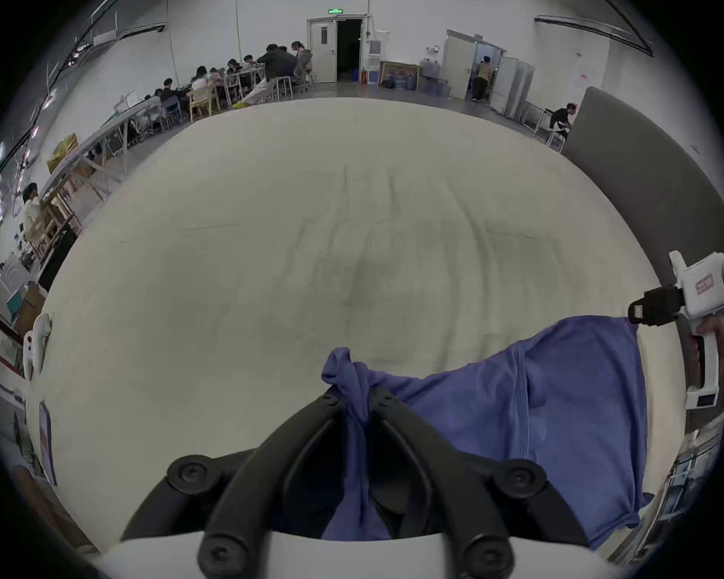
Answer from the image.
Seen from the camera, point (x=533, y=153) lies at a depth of 577 mm.
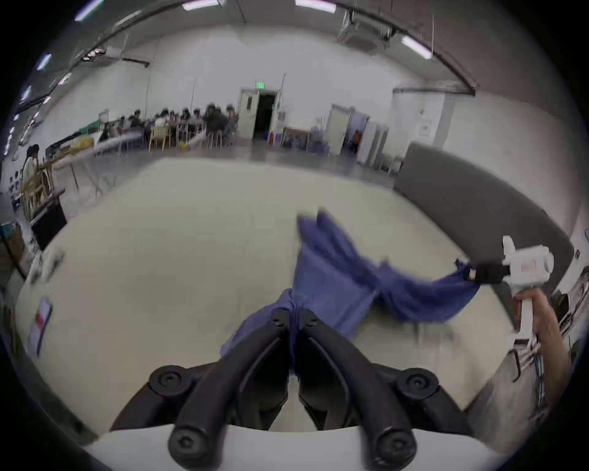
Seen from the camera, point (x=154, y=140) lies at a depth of 3523 mm.
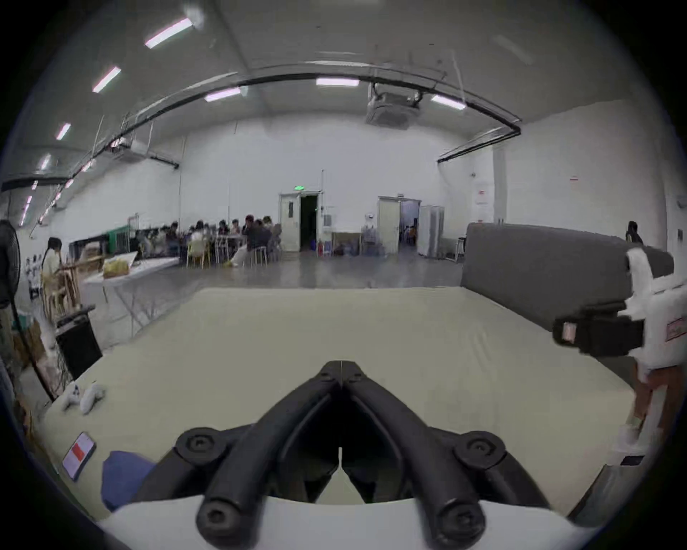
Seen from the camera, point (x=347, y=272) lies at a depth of 4448 mm.
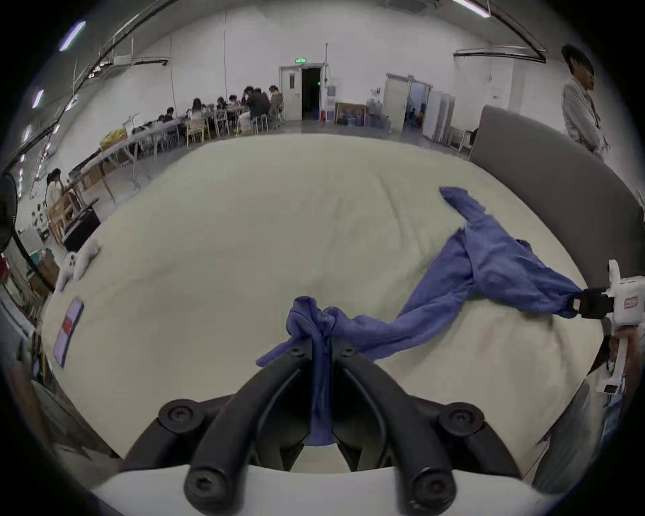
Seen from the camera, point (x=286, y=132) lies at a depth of 3994 mm.
